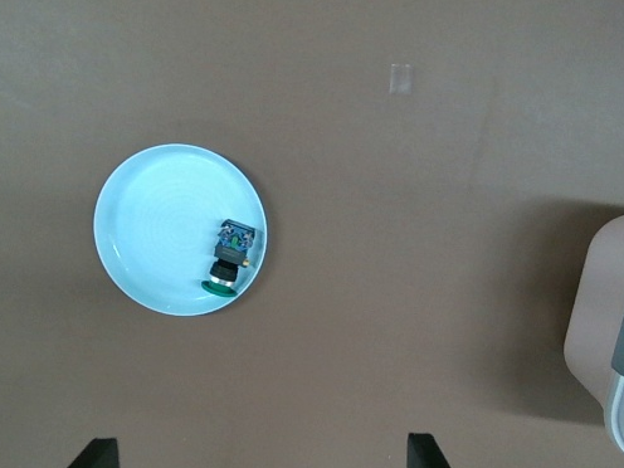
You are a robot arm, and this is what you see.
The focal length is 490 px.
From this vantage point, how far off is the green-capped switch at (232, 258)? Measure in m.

The depth is 0.501 metres.

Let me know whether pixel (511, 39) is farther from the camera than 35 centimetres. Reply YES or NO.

YES

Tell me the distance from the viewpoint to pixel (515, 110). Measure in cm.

Approximately 51.1 centimetres.

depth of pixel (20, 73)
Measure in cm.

It's roughly 50.0 centimetres from the lens.

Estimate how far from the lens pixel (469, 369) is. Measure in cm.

The camera is 55.6 centimetres from pixel (469, 369).

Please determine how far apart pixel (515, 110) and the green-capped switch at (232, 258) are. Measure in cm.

Close to 32.8 centimetres.

